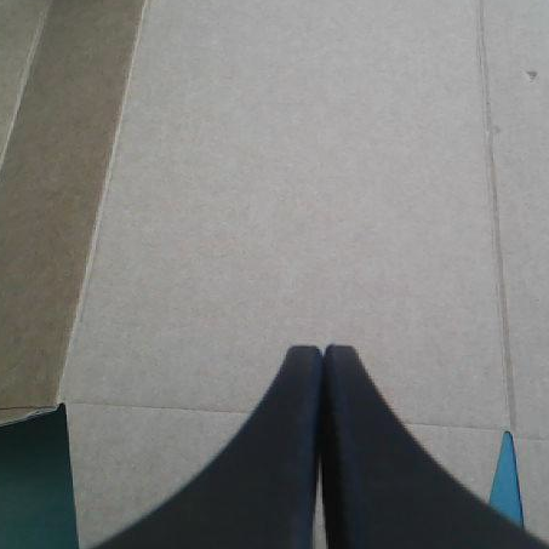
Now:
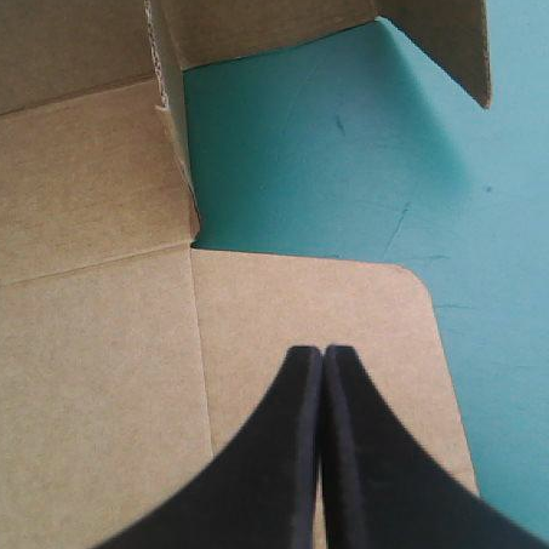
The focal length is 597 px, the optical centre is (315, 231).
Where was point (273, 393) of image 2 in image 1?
on the gripper
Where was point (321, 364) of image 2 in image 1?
on the gripper
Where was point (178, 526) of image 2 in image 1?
on the gripper
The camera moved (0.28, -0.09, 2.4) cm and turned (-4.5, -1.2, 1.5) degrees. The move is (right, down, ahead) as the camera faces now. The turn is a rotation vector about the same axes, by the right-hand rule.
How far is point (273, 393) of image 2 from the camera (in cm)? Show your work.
Match in image 1: it moves with the camera, so can't triangulate
Estimated depth ≈ 9.7 cm
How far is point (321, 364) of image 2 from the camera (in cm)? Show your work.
Match in image 1: it moves with the camera, so can't triangulate
Estimated depth ≈ 10.8 cm
